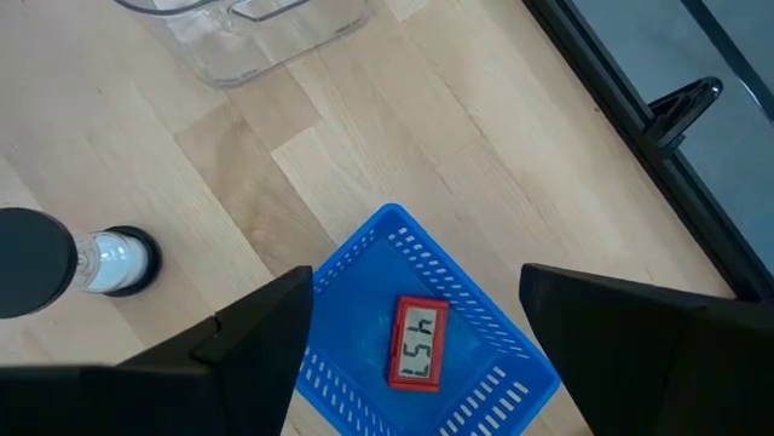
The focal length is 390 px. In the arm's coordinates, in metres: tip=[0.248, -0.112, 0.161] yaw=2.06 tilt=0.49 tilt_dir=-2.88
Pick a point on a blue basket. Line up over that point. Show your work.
Blue basket: at (391, 264)
Where the gripper would land: (370, 272)
Error right in the image ≈ 0.015 m
Error up in the image ≈ 0.005 m
Image right, in the arm's axes = (cos(yaw), sin(yaw)) = (cos(2.06), sin(2.06)) = (-0.470, 0.883)
Image up, in the arm's axes = (-sin(yaw), cos(yaw)) = (-0.883, -0.470)
Move = error right × image right + error up × image up = 0.015 × (-0.470, 0.883) + 0.005 × (-0.883, -0.470) = (-0.011, 0.011) m
Target = tip + move = (0.248, -0.112) + (-0.011, 0.011) = (0.237, -0.101) m
Distance to move = √((-0.011)² + 0.011²) = 0.016 m
Lined up before the move (within 0.02 m)? 0.016 < 0.02, so yes
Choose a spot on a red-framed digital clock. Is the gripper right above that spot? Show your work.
Red-framed digital clock: at (420, 316)
Where the gripper would land: (370, 272)
Error right in the image ≈ 0.034 m
Error up in the image ≈ -0.030 m
Image right, in the arm's axes = (cos(yaw), sin(yaw)) = (cos(2.06), sin(2.06)) = (-0.470, 0.883)
Image up, in the arm's axes = (-sin(yaw), cos(yaw)) = (-0.883, -0.470)
Move = error right × image right + error up × image up = 0.034 × (-0.470, 0.883) + (-0.030) × (-0.883, -0.470) = (0.011, 0.044) m
Target = tip + move = (0.248, -0.112) + (0.011, 0.044) = (0.259, -0.068) m
Distance to move = √(0.011² + 0.044²) = 0.045 m
Lined up (within 0.02 m)? 0.045 ≥ 0.02, so no
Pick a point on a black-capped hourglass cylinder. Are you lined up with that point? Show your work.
Black-capped hourglass cylinder: at (57, 259)
Where the gripper would land: (370, 272)
Error right in the image ≈ -0.143 m
Error up in the image ≈ 0.006 m
Image right, in the arm's axes = (cos(yaw), sin(yaw)) = (cos(2.06), sin(2.06)) = (-0.470, 0.883)
Image up, in the arm's axes = (-sin(yaw), cos(yaw)) = (-0.883, -0.470)
Move = error right × image right + error up × image up = -0.143 × (-0.470, 0.883) + 0.006 × (-0.883, -0.470) = (0.062, -0.129) m
Target = tip + move = (0.248, -0.112) + (0.062, -0.129) = (0.310, -0.241) m
Distance to move = √(0.062² + (-0.129)²) = 0.143 m
Lined up (within 0.02 m)? 0.143 ≥ 0.02, so no
